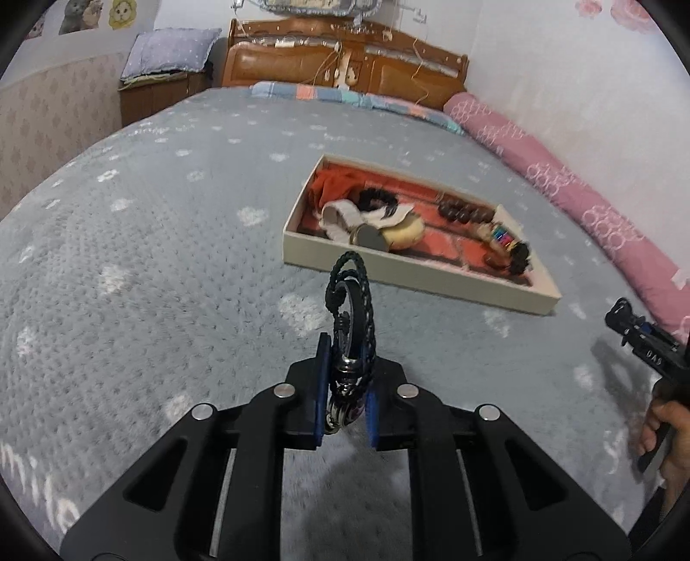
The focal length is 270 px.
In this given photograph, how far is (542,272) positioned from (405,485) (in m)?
0.317

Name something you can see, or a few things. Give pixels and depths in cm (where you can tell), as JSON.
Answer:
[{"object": "black braided cord bracelet", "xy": [352, 302]}, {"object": "cushion", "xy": [170, 52]}, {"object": "cream tray", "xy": [413, 276], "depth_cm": 24.7}]

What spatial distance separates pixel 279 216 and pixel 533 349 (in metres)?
0.330

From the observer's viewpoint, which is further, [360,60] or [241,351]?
[360,60]

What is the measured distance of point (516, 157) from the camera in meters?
0.945

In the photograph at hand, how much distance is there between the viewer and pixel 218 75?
1.310 meters

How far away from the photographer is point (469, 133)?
4.315 feet

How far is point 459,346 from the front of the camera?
217 millimetres

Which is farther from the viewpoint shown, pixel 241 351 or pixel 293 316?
pixel 293 316

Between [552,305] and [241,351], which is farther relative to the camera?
[552,305]

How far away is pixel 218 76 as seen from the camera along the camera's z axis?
131.4 cm

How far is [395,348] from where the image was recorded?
0.205 m

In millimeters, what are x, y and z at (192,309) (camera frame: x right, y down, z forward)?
(-122, 27, 188)

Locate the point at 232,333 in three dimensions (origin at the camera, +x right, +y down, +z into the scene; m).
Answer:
(-0.083, 0.044, 0.183)

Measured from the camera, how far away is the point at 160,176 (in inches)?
13.20

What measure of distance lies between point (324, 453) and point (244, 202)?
0.293 metres

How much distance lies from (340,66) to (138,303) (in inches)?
74.09

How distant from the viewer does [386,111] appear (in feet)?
4.225
